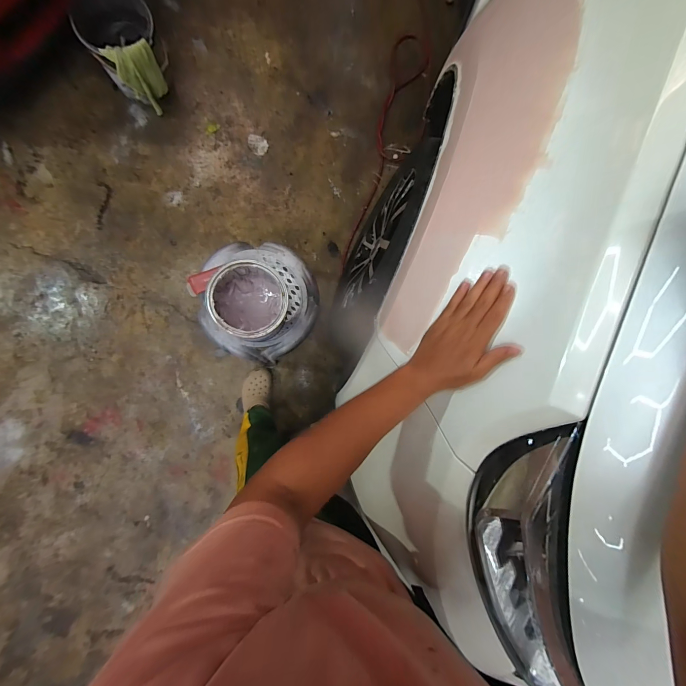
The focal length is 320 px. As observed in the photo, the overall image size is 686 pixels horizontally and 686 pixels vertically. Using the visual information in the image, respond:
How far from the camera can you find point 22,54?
1039mm

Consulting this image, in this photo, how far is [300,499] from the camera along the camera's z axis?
35.5 centimetres

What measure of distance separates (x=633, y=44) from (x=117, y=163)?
4.869ft

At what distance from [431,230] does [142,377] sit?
1212 millimetres

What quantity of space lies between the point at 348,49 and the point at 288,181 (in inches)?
25.75

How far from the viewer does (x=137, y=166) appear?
3.970ft

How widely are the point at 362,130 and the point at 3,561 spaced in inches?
87.21

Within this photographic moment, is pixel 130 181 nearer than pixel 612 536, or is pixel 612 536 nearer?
pixel 612 536

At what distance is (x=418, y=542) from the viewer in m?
0.572

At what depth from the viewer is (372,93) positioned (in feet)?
4.534

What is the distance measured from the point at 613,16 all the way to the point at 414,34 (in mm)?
1465

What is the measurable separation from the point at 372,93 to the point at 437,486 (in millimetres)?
1591

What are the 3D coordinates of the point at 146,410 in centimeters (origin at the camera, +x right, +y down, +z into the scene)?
(-76.1, 26.2, 122.1)

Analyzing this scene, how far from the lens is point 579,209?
1.206ft

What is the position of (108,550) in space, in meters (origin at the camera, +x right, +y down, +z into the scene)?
(-0.919, 0.813, 1.234)

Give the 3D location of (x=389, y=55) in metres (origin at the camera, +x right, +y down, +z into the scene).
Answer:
(0.209, -1.287, 1.413)

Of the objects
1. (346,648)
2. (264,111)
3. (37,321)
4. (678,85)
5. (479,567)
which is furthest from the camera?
(264,111)

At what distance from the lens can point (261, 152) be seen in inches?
51.43

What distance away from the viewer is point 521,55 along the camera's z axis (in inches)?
17.76

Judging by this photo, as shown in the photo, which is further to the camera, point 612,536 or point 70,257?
point 70,257

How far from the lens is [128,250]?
3.928 ft

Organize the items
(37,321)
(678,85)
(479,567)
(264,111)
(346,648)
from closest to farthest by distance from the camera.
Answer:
(346,648) → (678,85) → (479,567) → (37,321) → (264,111)
